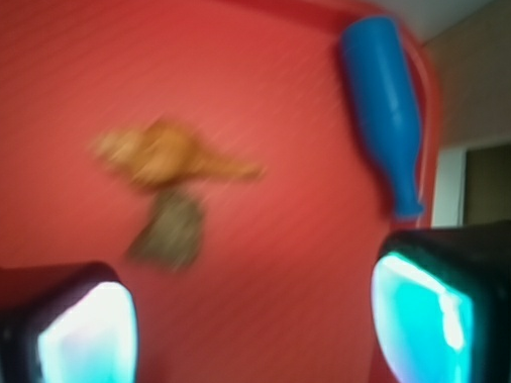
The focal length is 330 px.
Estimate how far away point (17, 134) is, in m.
0.154
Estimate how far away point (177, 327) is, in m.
0.164
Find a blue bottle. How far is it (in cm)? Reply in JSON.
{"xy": [382, 91], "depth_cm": 18.0}
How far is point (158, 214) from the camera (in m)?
0.145
